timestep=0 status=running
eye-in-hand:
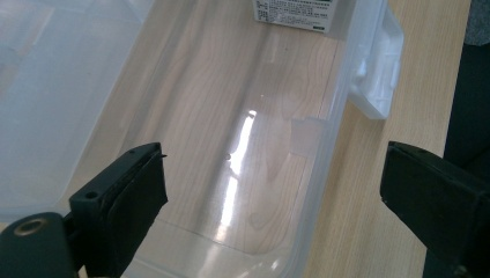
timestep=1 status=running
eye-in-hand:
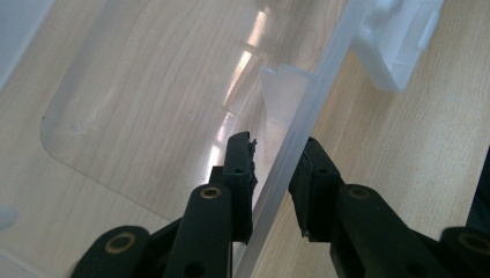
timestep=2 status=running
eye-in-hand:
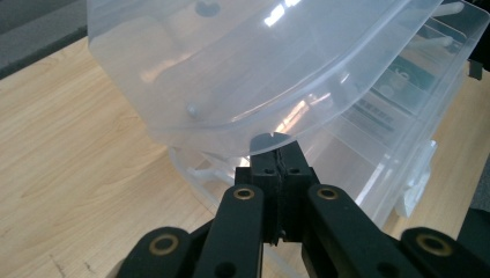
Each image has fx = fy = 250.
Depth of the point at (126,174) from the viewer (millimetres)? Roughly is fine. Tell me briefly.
311mm from the camera.
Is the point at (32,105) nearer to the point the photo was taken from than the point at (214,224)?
No
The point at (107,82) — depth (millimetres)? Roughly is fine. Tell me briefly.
About 373mm.
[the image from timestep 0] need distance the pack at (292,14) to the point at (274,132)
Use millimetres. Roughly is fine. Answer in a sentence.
It's about 112mm.
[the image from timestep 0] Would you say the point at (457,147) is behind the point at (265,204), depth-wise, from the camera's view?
Yes
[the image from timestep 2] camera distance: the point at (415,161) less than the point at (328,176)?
Yes
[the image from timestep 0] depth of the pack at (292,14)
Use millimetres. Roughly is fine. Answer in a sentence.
I'd say 234mm.
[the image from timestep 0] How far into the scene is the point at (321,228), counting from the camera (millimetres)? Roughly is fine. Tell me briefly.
Depth: 204mm.
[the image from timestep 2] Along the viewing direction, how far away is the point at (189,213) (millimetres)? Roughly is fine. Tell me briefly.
Around 294mm.
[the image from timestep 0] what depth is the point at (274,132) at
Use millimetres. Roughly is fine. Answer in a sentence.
The camera is 230mm from the point at (274,132).
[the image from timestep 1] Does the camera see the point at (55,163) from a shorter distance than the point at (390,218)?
No
